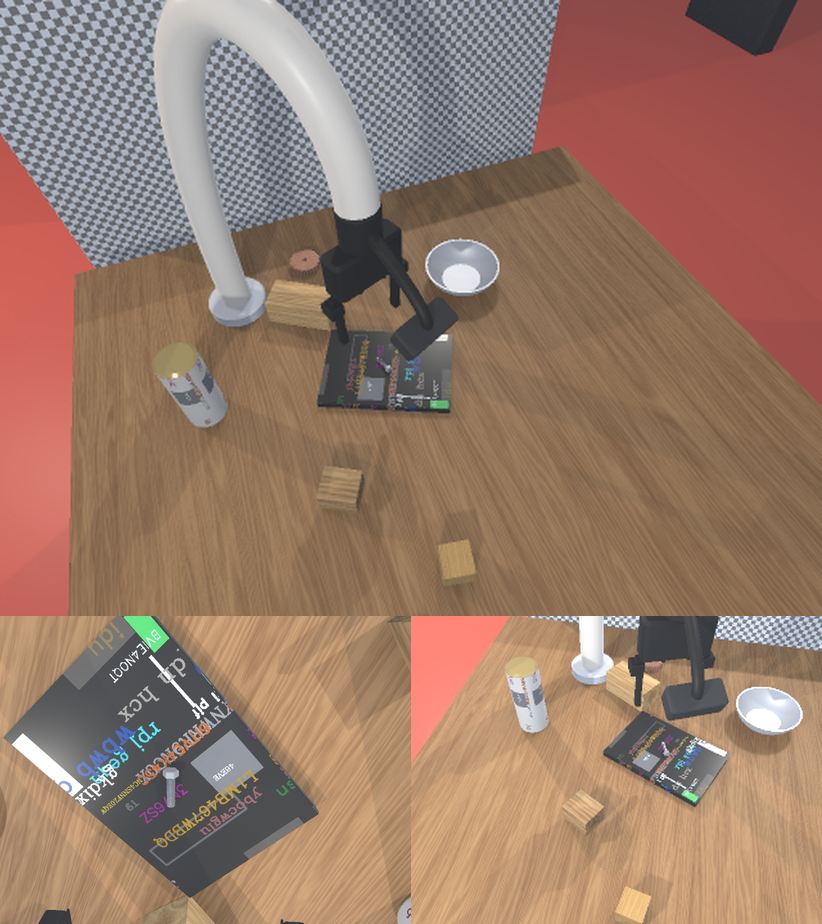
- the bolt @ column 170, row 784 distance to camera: 0.220 metres
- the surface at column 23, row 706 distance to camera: 0.218 metres
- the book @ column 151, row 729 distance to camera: 0.212 metres
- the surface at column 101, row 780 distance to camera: 0.228 metres
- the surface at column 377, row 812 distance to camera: 0.247 metres
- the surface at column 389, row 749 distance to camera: 0.227 metres
